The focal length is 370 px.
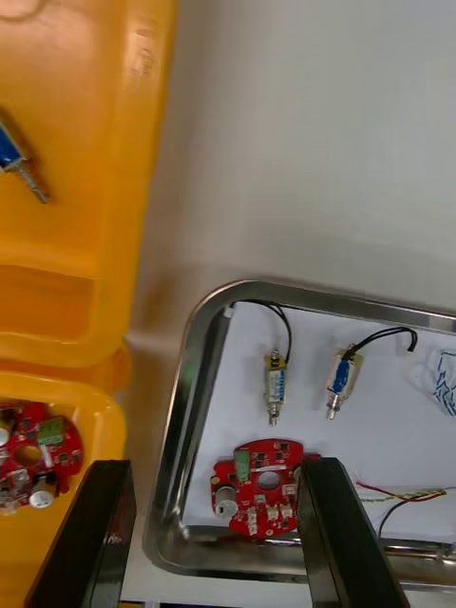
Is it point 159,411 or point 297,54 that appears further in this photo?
point 159,411

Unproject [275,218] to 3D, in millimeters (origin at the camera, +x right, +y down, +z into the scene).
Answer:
(34, -45, 224)

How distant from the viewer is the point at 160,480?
0.849 ft

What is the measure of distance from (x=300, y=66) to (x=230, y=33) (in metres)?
0.040

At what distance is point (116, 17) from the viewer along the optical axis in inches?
7.00

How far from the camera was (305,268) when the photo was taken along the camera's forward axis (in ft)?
0.778

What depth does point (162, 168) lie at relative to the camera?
209 millimetres

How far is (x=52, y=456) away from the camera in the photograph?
0.269m

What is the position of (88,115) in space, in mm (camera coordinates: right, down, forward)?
(-68, -94, 193)

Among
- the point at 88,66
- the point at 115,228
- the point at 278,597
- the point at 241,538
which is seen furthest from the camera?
the point at 278,597

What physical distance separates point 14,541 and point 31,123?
1.063 feet

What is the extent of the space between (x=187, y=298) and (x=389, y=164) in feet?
0.477

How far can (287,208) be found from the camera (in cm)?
22.2

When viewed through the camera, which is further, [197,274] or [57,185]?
[197,274]

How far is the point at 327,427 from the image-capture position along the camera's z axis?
28.5cm

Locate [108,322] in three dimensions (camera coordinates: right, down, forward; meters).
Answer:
(-0.049, 0.012, 0.167)

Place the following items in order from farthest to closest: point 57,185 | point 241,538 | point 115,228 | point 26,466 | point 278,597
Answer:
point 278,597
point 241,538
point 26,466
point 57,185
point 115,228

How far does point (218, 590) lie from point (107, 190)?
1.269ft

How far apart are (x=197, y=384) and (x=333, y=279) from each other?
0.114m

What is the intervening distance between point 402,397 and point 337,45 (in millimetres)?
239

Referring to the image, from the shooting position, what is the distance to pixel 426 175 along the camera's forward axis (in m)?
0.221

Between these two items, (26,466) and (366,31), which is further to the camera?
(26,466)

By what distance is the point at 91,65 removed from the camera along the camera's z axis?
185mm
